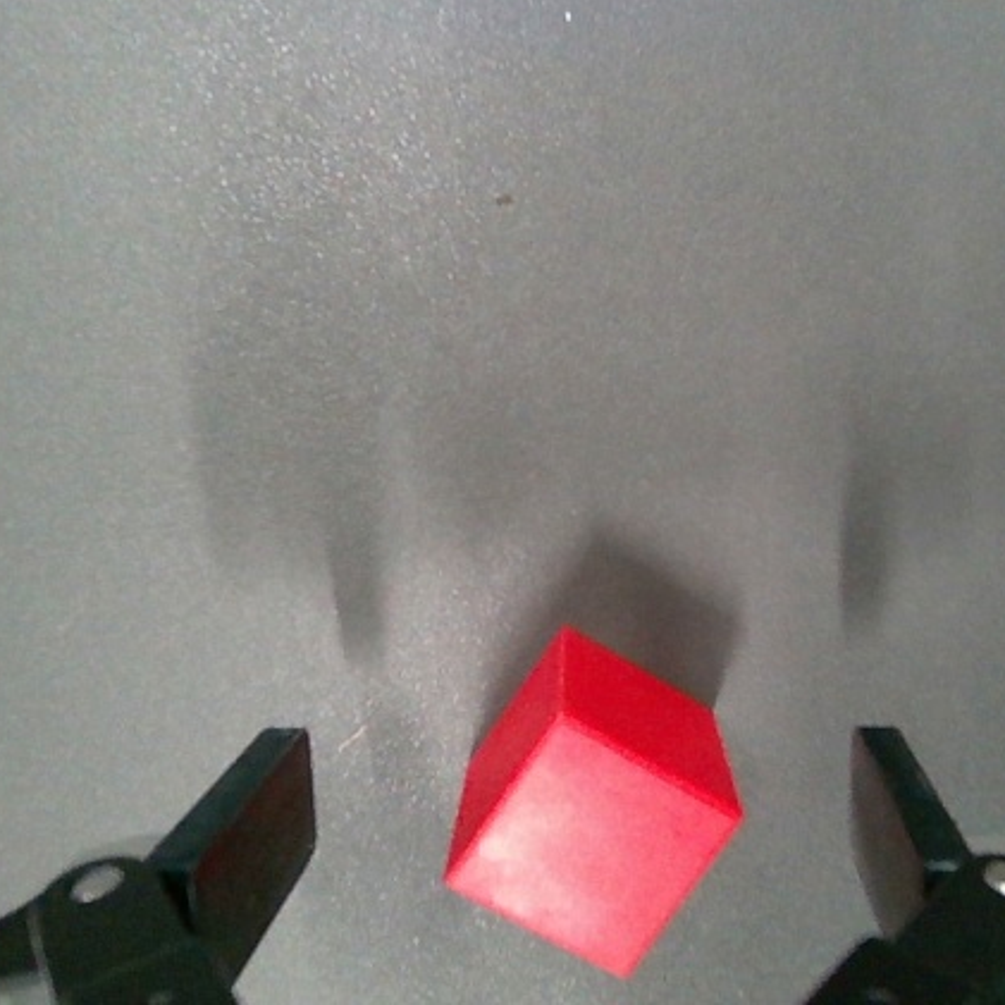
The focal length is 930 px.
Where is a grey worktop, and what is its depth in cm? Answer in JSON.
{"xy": [619, 218], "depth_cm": 16.5}
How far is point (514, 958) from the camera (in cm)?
18.0
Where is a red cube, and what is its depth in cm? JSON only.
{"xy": [597, 834], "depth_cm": 13.7}
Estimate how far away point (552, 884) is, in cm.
13.8
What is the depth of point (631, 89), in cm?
16.3
